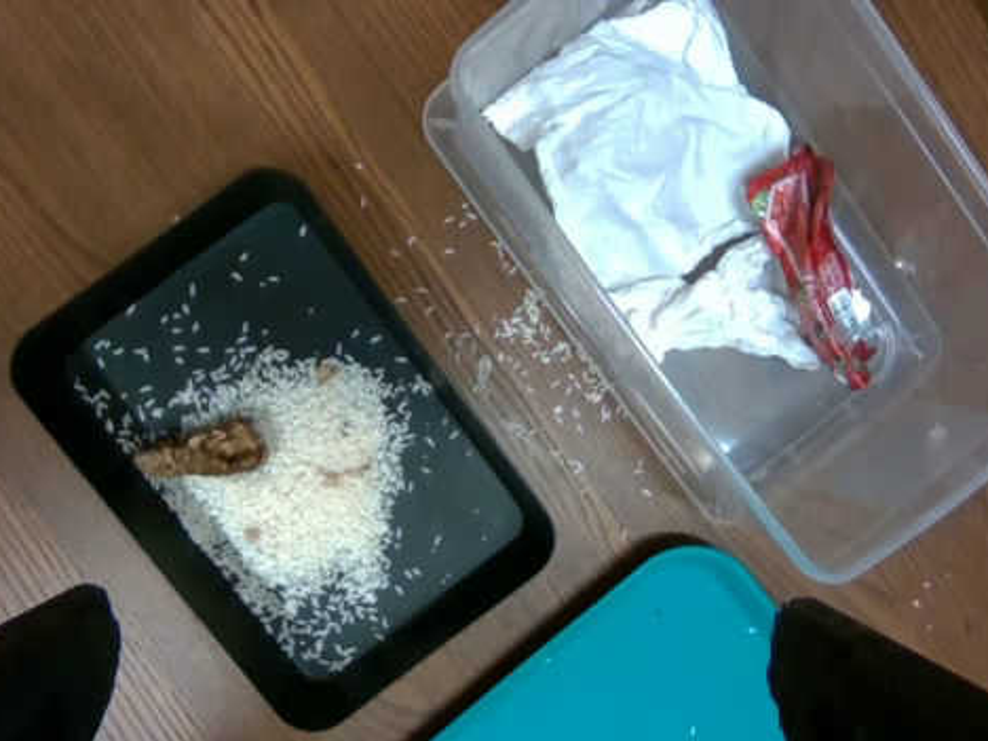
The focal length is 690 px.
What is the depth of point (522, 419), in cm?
41.7
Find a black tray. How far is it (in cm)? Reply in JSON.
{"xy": [302, 298], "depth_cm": 39.9}
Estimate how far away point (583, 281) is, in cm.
33.4
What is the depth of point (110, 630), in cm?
9.5
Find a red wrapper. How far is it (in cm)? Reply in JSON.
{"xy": [790, 191], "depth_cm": 38.1}
